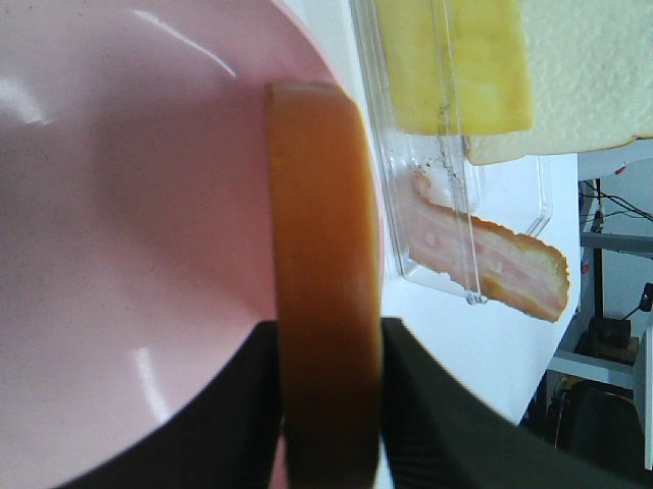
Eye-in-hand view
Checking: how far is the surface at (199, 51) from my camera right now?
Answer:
0.174 m
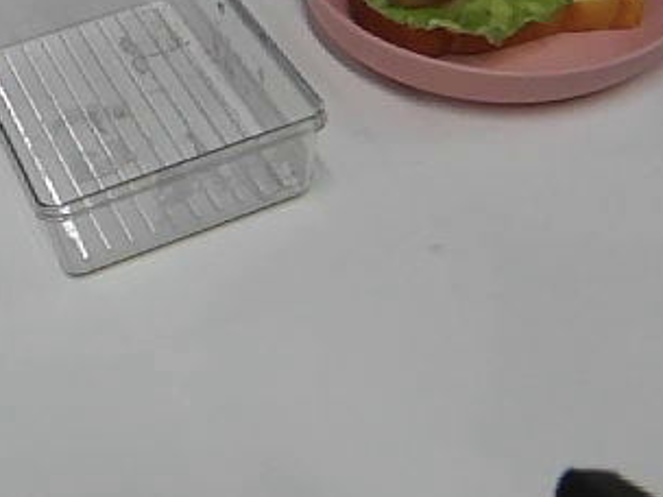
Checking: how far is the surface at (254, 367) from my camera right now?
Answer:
0.438 m
